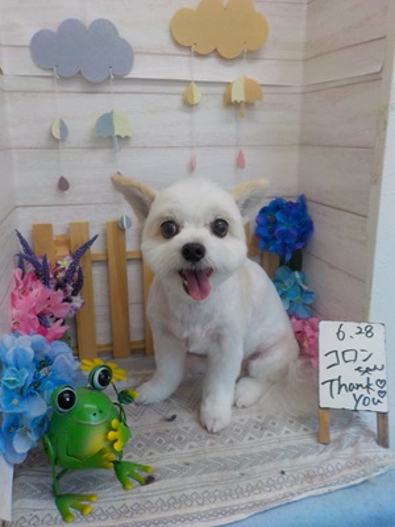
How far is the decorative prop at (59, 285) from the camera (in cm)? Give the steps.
Endpoints: (18, 231), (18, 333)
True size ≈ 16.4 cm
Size in pixels = 333 - 231 = 102 px
Focal length ≈ 460 px
Distance = focal length × true size / size in pixels = 460 × 16.4 / 102 = 74.0 cm
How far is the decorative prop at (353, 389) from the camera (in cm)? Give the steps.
Endpoints: (326, 320), (328, 443)
True size ≈ 18.5 cm
Size in pixels = √((328 - 326)² + (443 - 320)²) = 123 px
Distance = focal length × true size / size in pixels = 460 × 18.5 / 123 = 69.2 cm
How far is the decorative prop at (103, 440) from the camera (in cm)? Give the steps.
Endpoints: (105, 364), (66, 521)
True size ≈ 20.8 cm
Size in pixels = √((105 - 66)² + (521 - 364)²) = 162 px
Distance = focal length × true size / size in pixels = 460 × 20.8 / 162 = 59.1 cm
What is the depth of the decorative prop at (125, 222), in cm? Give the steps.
Endpoints: (124, 214), (124, 230)
True size ≈ 3.1 cm
Size in pixels = 230 - 214 = 16 px
Distance = focal length × true size / size in pixels = 460 × 3.1 / 16 = 89.1 cm
